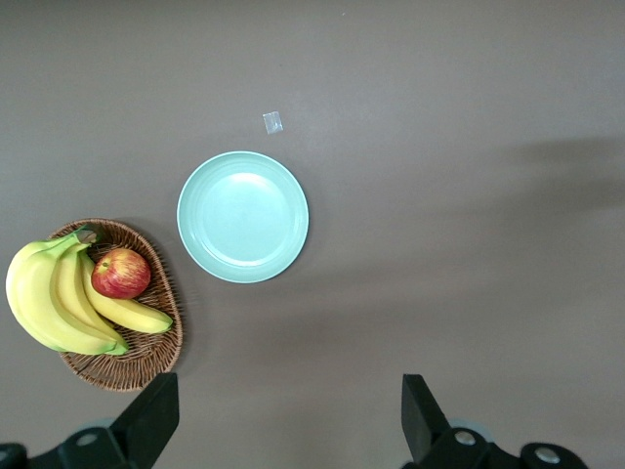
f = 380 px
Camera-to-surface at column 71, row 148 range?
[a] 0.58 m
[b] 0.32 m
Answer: a
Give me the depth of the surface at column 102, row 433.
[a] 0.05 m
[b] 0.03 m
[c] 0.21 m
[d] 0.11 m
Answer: d
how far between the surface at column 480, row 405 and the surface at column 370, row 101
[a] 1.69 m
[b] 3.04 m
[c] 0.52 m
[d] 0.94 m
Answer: c
